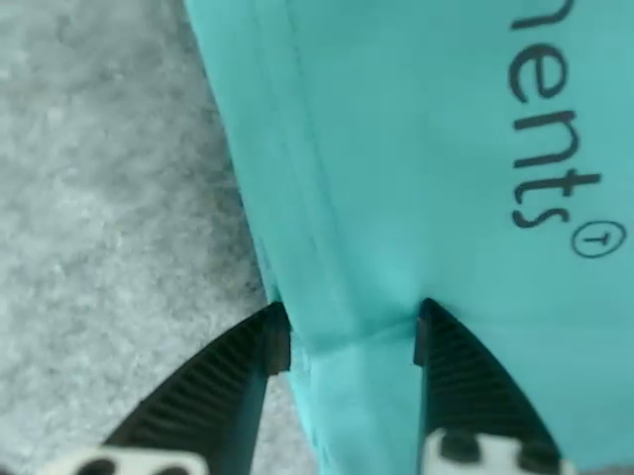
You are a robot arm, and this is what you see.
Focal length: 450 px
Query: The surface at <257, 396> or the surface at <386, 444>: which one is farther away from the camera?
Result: the surface at <386, 444>
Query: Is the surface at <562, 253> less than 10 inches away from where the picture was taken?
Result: yes
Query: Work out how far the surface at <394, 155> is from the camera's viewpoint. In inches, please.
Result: 4.0 inches
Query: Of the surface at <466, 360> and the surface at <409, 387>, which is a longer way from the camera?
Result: the surface at <409, 387>
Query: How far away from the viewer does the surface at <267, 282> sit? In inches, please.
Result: 4.5 inches
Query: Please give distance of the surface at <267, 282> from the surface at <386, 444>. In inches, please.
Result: 2.5 inches
